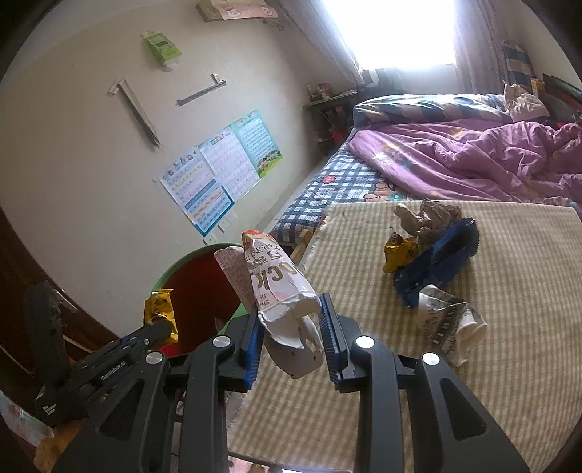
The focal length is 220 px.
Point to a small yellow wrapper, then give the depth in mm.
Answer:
(398, 252), 251 mm

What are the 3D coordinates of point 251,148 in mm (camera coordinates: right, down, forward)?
(-357, -861, 1839)

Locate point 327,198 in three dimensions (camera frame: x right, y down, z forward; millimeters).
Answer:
(177, -227, 1063)

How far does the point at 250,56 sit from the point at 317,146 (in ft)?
4.64

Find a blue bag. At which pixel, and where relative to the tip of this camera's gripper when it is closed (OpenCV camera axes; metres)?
(436, 262), offset (0.156, -0.018, 0.076)

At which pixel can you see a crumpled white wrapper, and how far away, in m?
[280, 295], 0.107 m

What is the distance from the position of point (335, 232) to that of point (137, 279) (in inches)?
53.70

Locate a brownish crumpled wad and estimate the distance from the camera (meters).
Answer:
(429, 218), 0.247 meters

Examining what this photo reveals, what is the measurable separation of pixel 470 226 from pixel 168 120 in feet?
5.57

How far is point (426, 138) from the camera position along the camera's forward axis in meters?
1.02

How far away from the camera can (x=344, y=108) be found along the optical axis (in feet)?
7.68

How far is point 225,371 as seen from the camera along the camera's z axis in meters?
0.07

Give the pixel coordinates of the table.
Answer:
(509, 364)

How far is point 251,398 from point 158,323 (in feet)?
0.45

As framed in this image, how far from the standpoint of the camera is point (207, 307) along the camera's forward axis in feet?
1.44

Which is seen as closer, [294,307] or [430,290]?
[294,307]

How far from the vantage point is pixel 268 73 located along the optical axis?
1.86 m

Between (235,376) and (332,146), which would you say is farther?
(332,146)

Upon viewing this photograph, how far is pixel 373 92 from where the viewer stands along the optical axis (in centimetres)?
189.4

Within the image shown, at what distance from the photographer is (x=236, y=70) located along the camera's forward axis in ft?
5.10

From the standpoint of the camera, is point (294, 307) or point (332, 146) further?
point (332, 146)

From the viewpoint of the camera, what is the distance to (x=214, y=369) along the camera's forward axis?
0.06 meters
